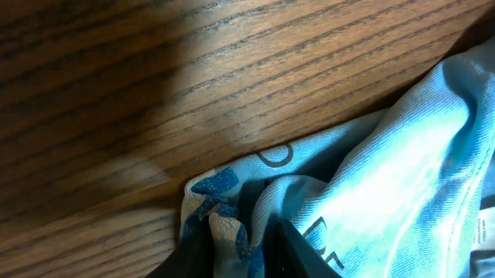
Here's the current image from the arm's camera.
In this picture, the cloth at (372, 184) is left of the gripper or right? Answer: right
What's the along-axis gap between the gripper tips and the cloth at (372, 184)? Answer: 1.7 cm
